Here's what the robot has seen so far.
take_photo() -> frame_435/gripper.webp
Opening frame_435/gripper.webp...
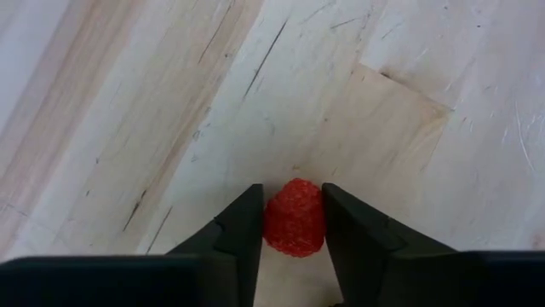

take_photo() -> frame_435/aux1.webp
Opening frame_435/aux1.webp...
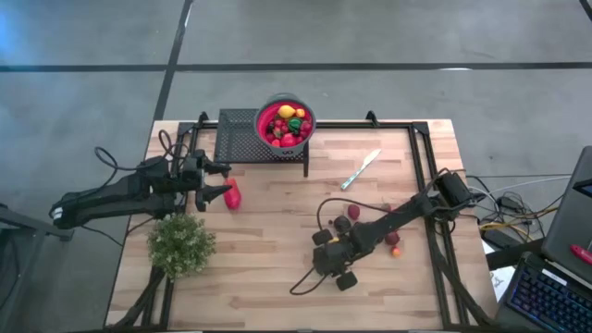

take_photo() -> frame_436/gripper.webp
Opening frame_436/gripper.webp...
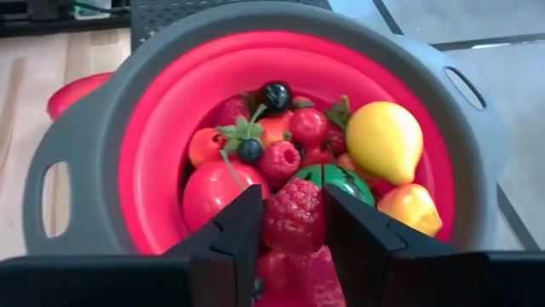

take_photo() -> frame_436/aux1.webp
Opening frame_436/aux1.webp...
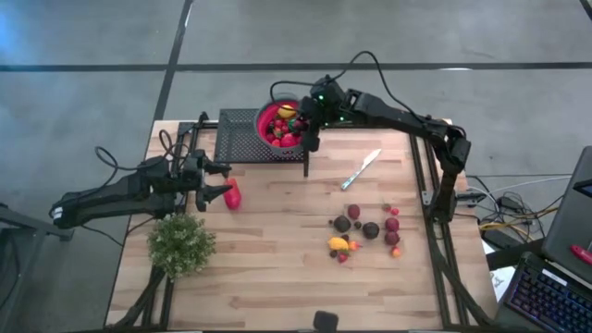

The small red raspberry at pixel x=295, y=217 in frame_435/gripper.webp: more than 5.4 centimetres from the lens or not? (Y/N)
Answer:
Y.
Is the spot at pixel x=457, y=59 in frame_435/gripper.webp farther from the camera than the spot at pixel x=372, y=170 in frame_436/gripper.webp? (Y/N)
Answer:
N.
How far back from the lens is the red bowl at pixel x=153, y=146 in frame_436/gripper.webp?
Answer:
16.2 centimetres.
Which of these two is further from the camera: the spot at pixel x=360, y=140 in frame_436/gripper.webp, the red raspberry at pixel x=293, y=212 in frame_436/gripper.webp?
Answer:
The spot at pixel x=360, y=140 in frame_436/gripper.webp.
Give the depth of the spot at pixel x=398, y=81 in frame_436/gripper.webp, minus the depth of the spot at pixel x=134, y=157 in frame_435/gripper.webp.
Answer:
7.6 centimetres.
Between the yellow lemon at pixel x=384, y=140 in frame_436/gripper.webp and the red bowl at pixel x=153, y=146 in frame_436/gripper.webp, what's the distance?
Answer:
13.2 centimetres.
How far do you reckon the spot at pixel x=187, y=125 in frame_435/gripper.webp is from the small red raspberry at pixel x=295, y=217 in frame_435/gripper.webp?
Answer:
5.3 centimetres.
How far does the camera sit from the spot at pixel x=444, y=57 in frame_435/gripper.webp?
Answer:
11.0 centimetres.
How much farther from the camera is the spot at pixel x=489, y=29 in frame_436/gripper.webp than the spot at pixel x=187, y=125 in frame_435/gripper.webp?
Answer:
176.6 centimetres.
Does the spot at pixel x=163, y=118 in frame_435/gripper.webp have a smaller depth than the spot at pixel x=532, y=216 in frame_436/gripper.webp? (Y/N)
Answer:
Y.
